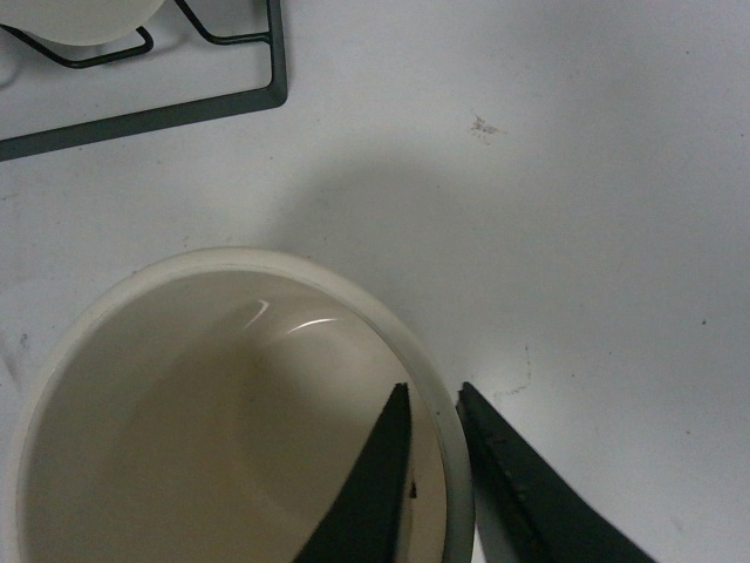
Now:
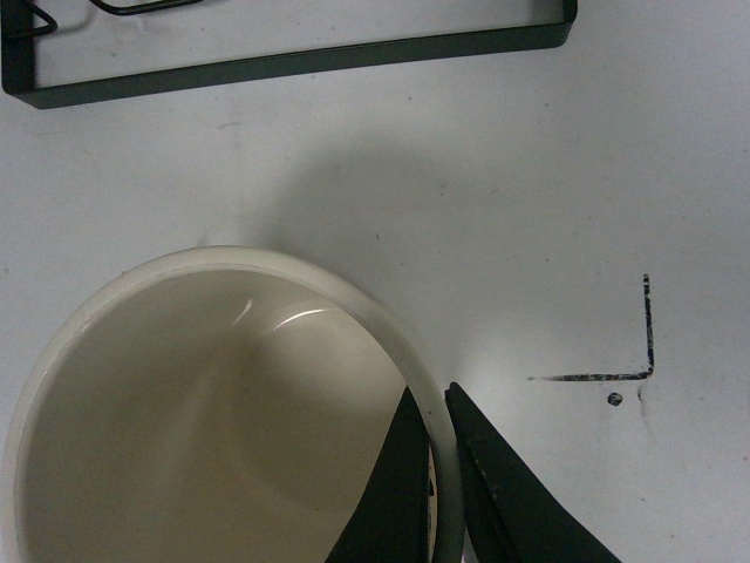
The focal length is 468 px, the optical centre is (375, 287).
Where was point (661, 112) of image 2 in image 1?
[368, 162]
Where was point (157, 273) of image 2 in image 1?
moved
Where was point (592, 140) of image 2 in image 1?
[311, 191]
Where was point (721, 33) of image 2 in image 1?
[413, 91]
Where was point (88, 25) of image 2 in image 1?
out of view
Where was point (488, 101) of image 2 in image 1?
[225, 164]
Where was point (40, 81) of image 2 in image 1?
out of view
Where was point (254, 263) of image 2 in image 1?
moved
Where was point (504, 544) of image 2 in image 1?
on the gripper
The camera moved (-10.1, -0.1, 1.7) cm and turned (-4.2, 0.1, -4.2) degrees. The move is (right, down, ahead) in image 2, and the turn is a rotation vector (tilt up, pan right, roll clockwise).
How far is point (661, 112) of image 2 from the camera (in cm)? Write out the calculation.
Match in image 1: (368, 162)
Lens distortion: small
With the camera's turn undone = (368, 162) rotated by (4.2, -0.1, 4.2) degrees = (378, 124)
Disparity in x = 378 - 661 = -283 px
Pixels from centre = 378 - 375 = 3 px
Depth = (focal length * move right - pixels from centre * move ahead) / disparity = (468 * (-10.1) - 3 * 1.7) / (-283) = (-4726.8 - 5.1) / (-283) = -4731.9 / (-283) = 16.7 cm
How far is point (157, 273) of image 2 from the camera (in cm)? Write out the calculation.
Match in image 1: it moved, so can't triangulate
Depth by eye: about 8.6 cm
